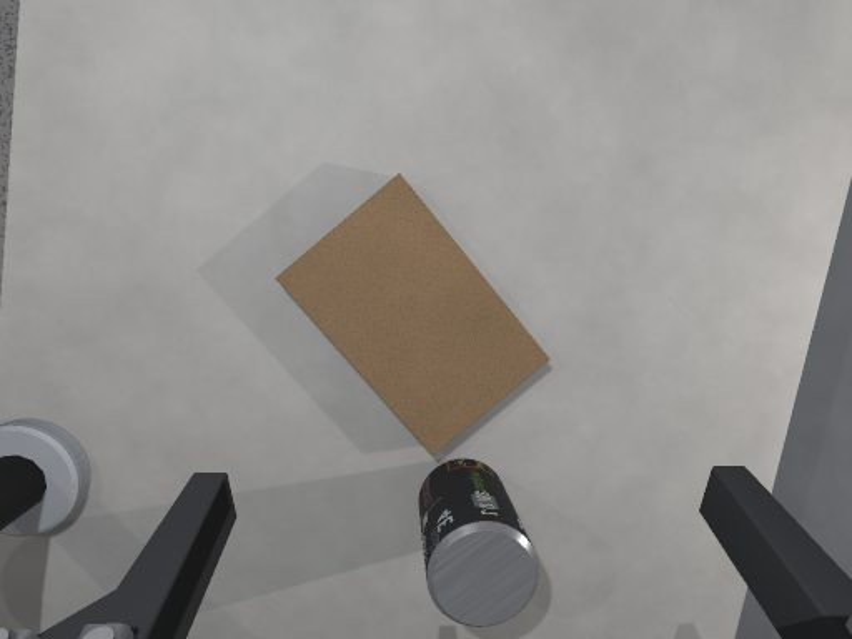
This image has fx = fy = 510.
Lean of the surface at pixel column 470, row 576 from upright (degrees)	90 deg
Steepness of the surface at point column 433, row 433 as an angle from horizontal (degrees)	0 deg
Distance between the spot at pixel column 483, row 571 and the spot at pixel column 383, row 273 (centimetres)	22 centimetres
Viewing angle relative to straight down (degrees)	8 deg
